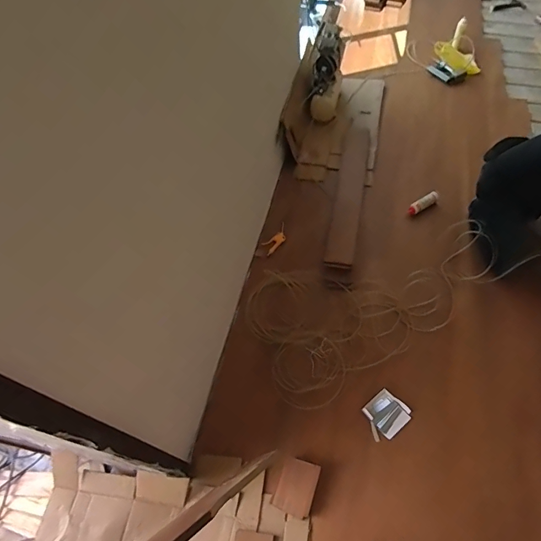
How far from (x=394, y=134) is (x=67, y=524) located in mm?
2279

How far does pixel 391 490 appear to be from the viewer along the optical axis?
4.151 feet

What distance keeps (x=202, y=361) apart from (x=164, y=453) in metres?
0.32

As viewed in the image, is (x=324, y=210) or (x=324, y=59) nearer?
(x=324, y=210)

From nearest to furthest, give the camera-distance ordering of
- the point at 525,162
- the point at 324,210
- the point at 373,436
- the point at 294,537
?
the point at 294,537 < the point at 373,436 < the point at 525,162 < the point at 324,210

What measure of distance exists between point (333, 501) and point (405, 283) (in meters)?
0.94

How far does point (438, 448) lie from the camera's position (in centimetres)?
135.4

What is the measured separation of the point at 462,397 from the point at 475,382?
0.268 ft

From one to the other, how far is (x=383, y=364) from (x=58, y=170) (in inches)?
47.76

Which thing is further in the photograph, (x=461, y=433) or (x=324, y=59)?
(x=324, y=59)

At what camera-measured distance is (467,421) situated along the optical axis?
1.39 meters

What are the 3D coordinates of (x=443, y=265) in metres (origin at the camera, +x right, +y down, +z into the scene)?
(0.804, -0.020, 1.712)

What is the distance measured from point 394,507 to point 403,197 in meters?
1.44

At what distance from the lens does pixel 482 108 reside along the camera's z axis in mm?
2157

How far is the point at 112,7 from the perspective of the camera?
747 mm

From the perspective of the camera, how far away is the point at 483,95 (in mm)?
2194

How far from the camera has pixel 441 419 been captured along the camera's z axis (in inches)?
55.82

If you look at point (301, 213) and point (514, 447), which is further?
point (301, 213)

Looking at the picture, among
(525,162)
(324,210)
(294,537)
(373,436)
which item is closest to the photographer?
(294,537)

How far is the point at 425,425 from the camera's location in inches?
55.72

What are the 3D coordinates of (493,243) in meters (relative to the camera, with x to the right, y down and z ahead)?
(0.990, -0.117, 1.619)

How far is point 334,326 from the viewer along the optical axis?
159.1 cm

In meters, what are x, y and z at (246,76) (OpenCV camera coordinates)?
(-0.075, -0.706, 1.523)
